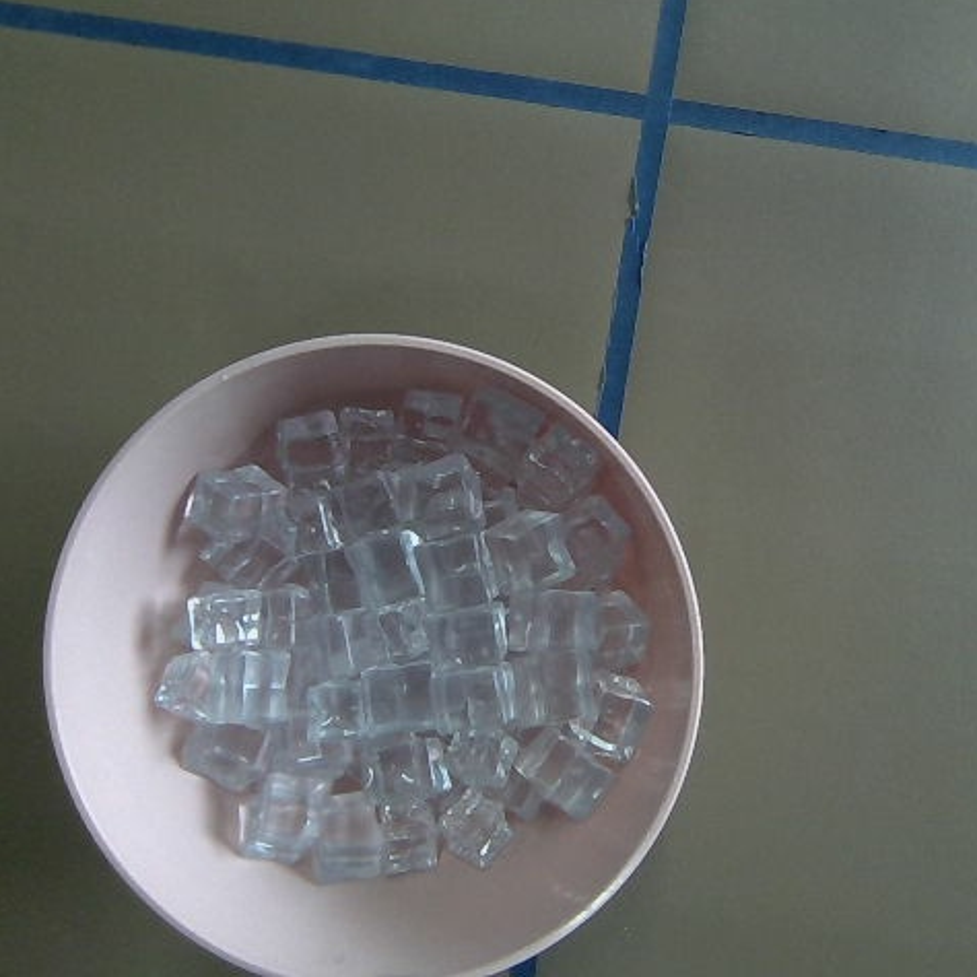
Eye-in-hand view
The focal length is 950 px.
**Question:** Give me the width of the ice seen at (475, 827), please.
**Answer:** around 2.6 centimeters

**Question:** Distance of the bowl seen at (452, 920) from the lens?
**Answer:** around 32.8 centimeters

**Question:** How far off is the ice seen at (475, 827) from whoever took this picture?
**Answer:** around 34.7 centimeters

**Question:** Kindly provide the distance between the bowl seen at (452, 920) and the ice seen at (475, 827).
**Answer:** around 3.2 centimeters

